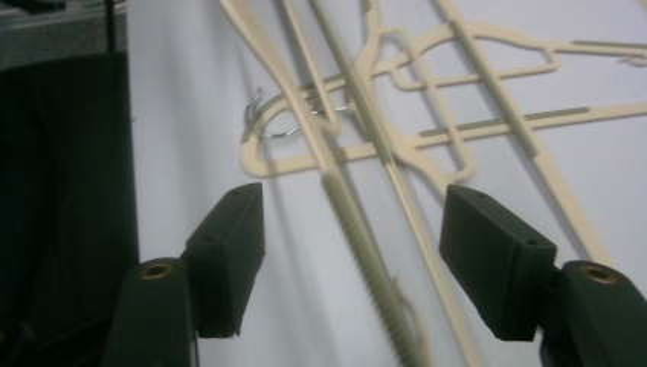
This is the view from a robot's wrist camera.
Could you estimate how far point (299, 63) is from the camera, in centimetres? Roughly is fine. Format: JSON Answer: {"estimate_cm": 28}
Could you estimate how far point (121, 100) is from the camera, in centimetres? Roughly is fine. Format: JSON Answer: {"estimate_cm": 30}
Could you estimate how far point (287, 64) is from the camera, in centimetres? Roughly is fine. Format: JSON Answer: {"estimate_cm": 28}
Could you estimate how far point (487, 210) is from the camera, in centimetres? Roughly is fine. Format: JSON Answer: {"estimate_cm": 8}
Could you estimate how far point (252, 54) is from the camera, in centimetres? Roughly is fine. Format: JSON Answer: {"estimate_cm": 29}
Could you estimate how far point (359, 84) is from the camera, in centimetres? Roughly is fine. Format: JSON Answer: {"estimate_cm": 27}
